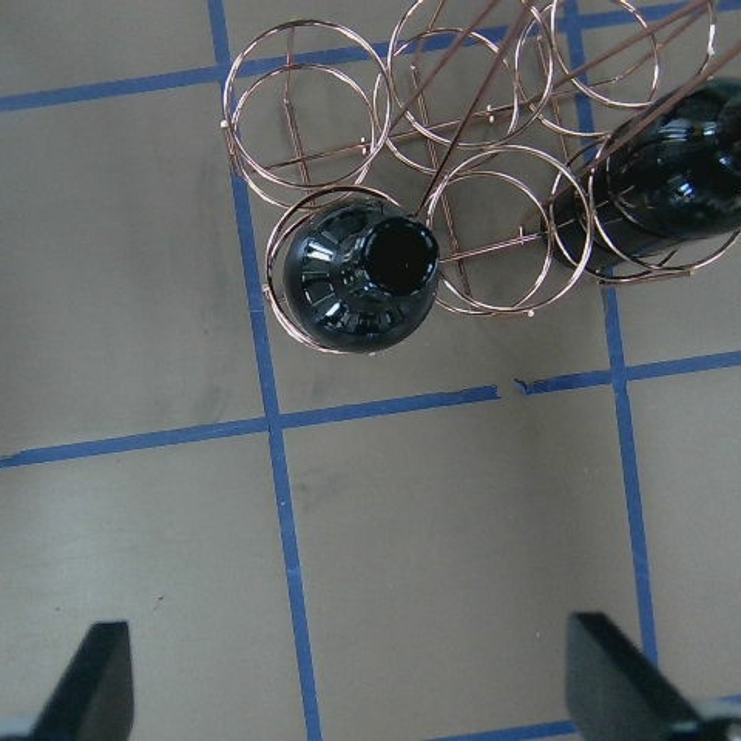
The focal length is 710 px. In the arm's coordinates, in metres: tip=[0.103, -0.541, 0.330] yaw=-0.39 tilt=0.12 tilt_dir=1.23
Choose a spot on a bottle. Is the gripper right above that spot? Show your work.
Bottle: pixel (360, 266)
Where the gripper would land: (314, 467)
Gap right in the picture ≈ 0.012 m
Gap up in the picture ≈ 0.095 m
Picture right, in the arm's axes = (cos(yaw), sin(yaw)) = (cos(-0.39), sin(-0.39)) = (0.925, -0.380)
Picture up, in the arm's axes = (-sin(yaw), cos(yaw)) = (0.380, 0.925)
Move = gap right * picture right + gap up * picture up = 0.012 * (0.925, -0.380) + 0.095 * (0.380, 0.925) = (0.047, 0.083) m
Target = tip + move = (0.103, -0.541) + (0.047, 0.083) = (0.150, -0.458) m
Length of the move = sqrt(0.047^2 + 0.083^2) = 0.095 m
Lined up (within 0.02 m)? 0.095 >= 0.02, so no
